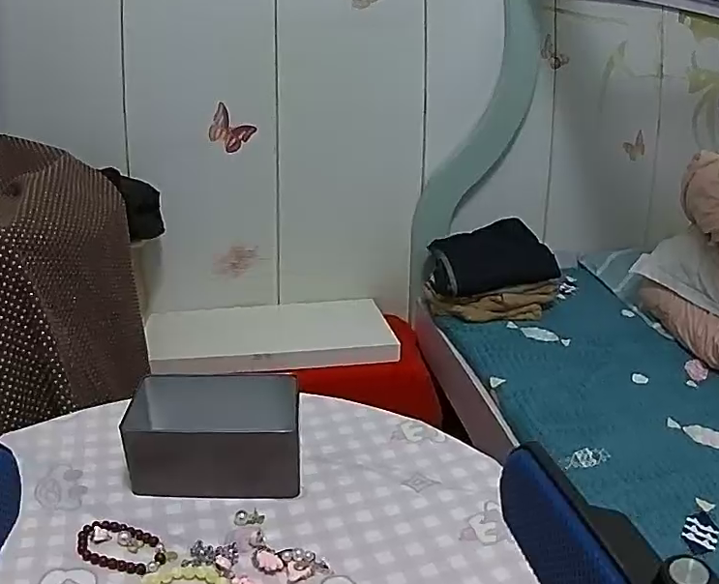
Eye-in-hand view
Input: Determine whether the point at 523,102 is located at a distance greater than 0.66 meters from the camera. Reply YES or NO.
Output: YES
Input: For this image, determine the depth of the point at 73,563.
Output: 0.38 meters
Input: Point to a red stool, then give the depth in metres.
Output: 374,387, 1.42 meters
